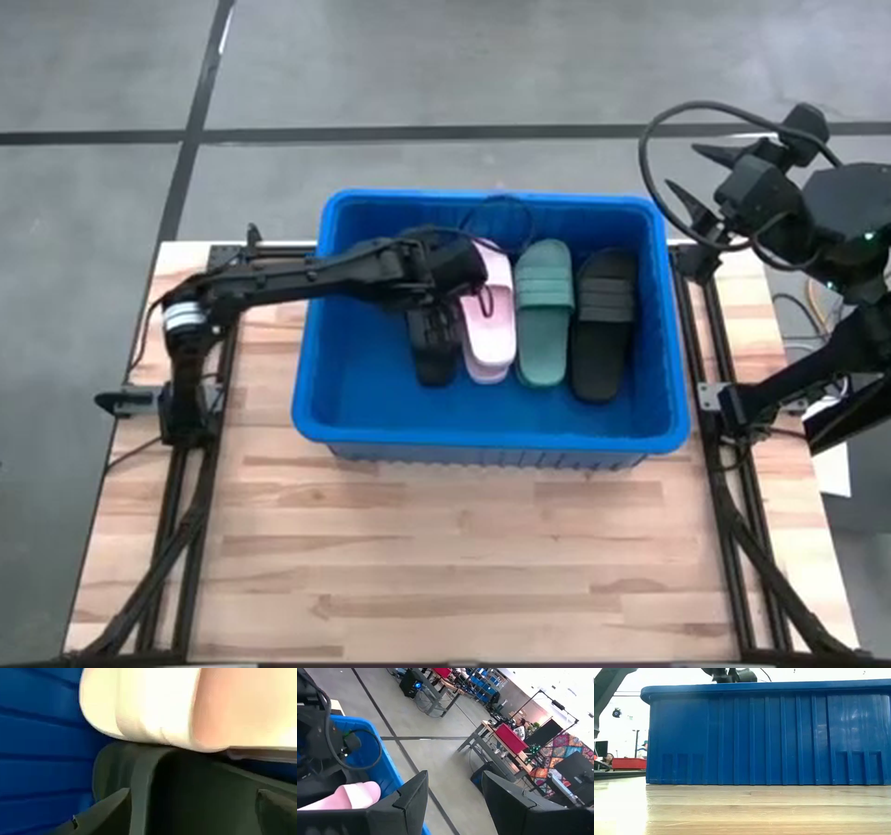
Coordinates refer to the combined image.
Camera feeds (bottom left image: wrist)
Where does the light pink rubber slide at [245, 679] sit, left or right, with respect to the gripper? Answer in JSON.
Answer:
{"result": "right"}
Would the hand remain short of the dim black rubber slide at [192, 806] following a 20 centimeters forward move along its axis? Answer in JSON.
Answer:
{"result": false}
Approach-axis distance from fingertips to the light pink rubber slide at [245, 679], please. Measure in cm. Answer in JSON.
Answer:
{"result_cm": 5.0}
